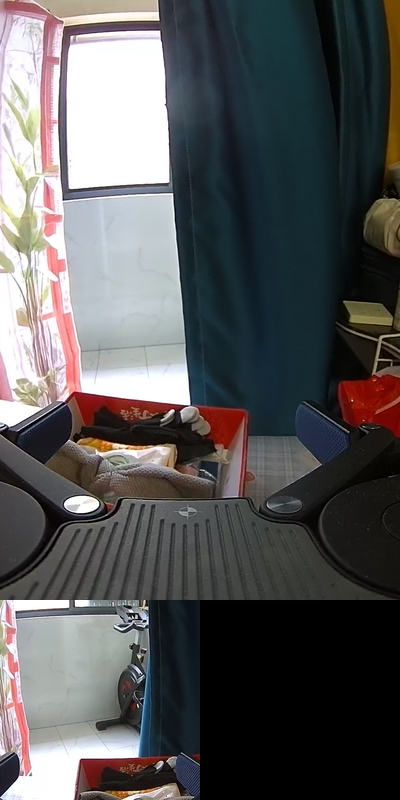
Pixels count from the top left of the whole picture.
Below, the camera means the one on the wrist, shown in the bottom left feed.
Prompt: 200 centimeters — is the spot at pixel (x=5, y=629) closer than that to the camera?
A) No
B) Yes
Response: B

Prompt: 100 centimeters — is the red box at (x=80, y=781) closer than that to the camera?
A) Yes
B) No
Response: A

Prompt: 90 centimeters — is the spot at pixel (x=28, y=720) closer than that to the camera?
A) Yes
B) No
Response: B

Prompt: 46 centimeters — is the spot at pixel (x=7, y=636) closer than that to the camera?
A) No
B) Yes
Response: A

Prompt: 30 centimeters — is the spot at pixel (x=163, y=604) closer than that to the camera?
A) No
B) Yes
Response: A

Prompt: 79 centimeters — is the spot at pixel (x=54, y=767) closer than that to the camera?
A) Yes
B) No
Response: B

